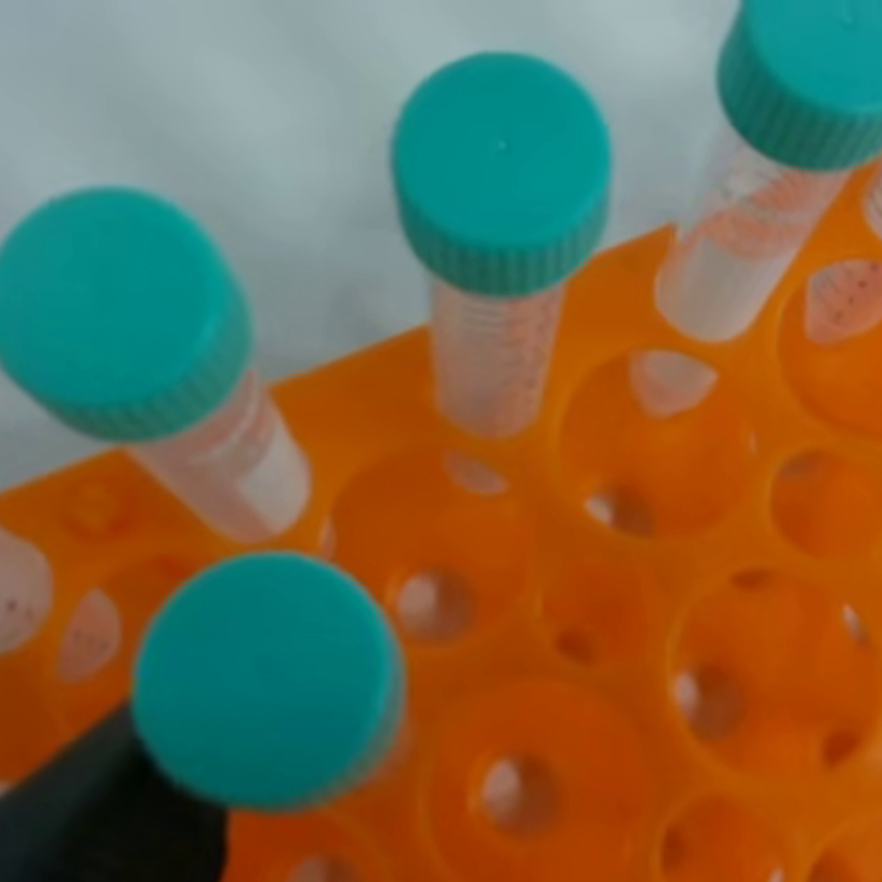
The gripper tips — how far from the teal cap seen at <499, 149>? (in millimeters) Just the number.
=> 64
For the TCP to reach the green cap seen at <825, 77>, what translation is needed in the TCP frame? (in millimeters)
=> 20 right; 67 up; 7 forward
